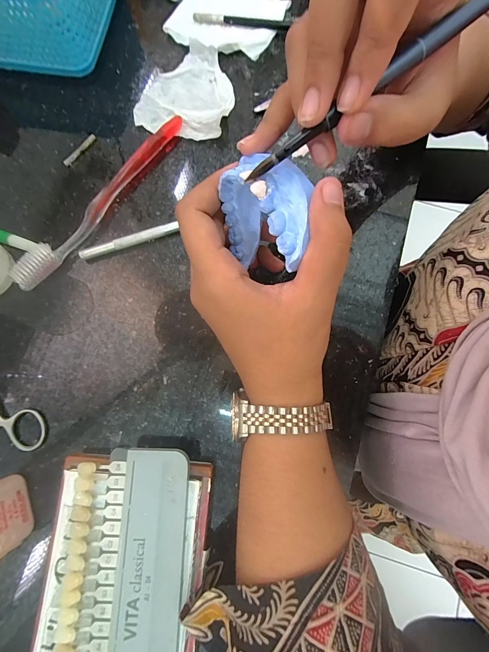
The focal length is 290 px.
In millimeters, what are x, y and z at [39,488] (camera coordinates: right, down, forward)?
(-142, 113, 201)

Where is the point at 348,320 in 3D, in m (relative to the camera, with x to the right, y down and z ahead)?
(0.081, -0.004, 0.225)

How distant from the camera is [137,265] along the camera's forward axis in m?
0.23

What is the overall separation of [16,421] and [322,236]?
23.9 centimetres

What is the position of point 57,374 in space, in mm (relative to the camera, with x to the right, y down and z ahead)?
(-139, 36, 216)

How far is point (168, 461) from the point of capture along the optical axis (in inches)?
7.03

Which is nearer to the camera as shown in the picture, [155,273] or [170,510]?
[170,510]

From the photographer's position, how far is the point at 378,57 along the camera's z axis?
0.10m

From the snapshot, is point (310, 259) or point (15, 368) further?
point (15, 368)

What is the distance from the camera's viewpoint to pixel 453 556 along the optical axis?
16.0 centimetres

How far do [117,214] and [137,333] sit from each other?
0.10 meters

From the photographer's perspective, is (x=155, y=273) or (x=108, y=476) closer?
(x=108, y=476)

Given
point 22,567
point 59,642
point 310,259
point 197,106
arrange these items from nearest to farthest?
point 310,259 < point 59,642 < point 22,567 < point 197,106

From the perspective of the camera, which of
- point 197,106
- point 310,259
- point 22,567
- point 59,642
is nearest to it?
point 310,259

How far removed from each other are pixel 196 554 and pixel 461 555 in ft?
0.49

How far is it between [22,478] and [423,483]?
259 mm

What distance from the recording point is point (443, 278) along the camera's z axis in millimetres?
187

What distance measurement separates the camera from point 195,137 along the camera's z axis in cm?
25.5

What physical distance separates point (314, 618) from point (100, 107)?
388 mm

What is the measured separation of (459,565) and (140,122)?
387mm

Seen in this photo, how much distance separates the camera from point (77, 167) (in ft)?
0.82

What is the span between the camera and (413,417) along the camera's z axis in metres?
0.19

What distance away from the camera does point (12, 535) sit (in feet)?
0.58
